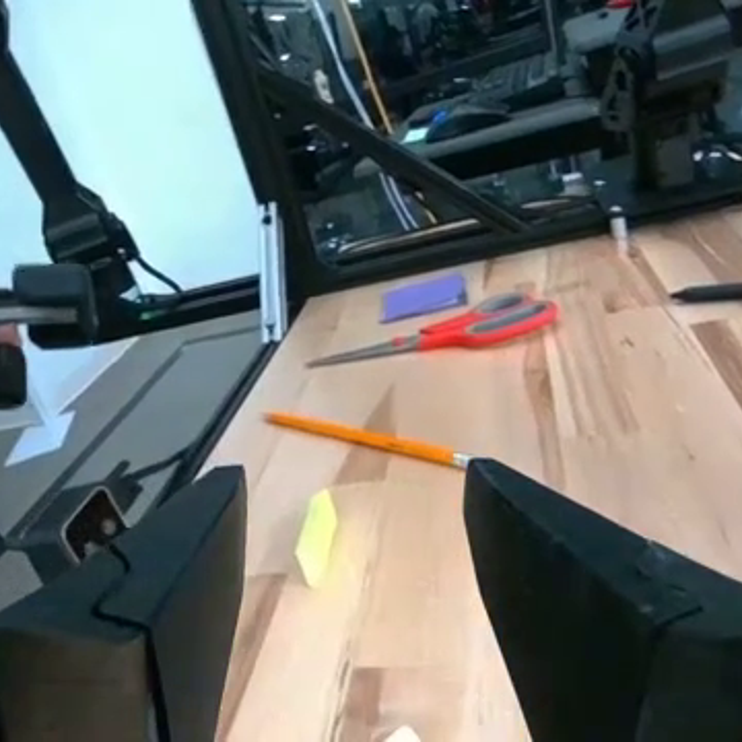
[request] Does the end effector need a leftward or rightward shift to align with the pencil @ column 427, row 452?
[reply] right
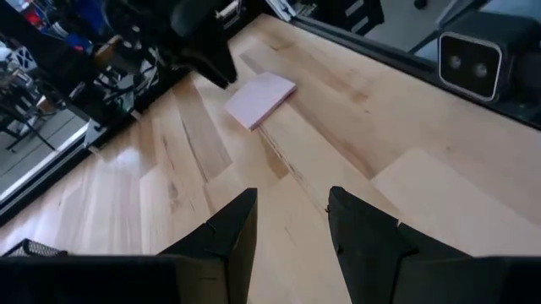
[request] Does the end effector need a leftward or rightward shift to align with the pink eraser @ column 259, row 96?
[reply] left
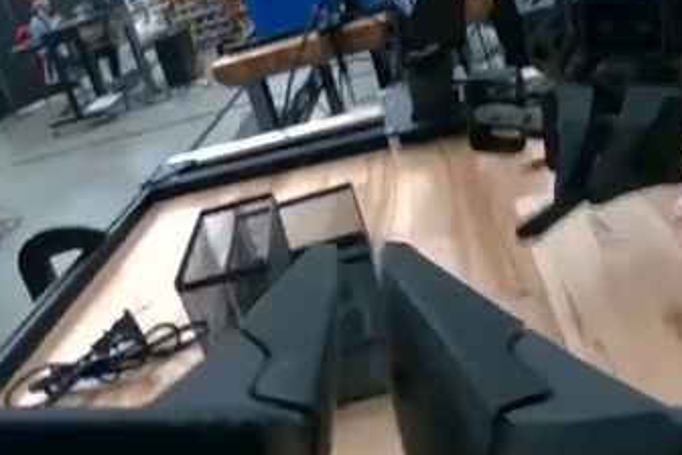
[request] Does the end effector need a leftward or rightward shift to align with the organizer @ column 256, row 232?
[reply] left
